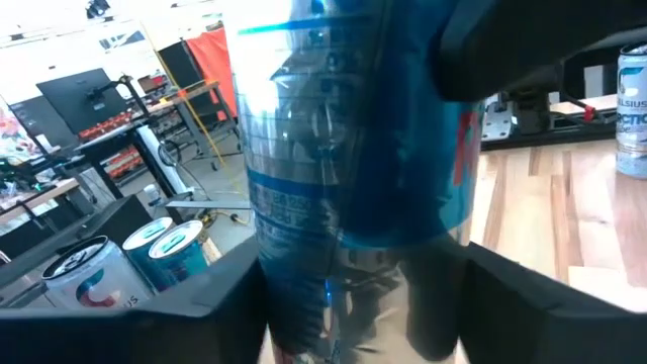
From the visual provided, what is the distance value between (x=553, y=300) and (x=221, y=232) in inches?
108.26

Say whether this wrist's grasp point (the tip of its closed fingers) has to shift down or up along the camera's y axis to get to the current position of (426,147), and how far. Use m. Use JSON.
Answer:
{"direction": "up", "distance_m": 0.026}

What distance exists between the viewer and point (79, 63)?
4.192 metres

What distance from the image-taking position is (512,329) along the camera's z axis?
66 millimetres

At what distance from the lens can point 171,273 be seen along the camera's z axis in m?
0.286

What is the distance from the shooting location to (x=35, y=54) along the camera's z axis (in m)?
3.866

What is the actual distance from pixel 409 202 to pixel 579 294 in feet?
0.128

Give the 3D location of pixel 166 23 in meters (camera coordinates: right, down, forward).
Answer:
(-2.358, -2.374, 4.782)

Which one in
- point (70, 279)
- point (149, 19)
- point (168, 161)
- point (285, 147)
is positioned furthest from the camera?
point (149, 19)

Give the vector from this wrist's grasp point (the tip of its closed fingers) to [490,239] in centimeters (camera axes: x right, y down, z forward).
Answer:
(19.4, 4.8, 29.6)

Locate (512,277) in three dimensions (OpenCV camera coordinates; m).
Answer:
(0.040, 0.020, 0.070)

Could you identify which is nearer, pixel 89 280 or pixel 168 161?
pixel 89 280

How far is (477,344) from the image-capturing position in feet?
0.260

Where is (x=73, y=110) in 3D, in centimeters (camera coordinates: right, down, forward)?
(-202.7, -59.4, 259.5)

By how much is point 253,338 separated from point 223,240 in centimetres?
257.9

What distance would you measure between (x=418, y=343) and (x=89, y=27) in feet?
18.508

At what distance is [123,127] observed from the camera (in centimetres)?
290.7

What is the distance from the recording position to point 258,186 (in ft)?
0.228

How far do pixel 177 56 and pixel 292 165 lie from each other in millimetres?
5144

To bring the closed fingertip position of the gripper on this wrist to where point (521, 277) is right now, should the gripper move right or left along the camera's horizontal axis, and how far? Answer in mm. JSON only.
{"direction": "right", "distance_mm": 32}

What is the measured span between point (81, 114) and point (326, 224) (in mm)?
3325

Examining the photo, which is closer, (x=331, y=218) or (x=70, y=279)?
(x=331, y=218)

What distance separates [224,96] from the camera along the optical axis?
4841mm

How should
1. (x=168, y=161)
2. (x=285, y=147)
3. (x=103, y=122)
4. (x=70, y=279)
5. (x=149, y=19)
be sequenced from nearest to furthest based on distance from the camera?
(x=285, y=147) < (x=70, y=279) < (x=103, y=122) < (x=168, y=161) < (x=149, y=19)

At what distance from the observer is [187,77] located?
4562mm

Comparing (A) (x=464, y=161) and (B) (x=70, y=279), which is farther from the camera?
(B) (x=70, y=279)

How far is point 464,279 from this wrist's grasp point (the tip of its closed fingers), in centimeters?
3.8
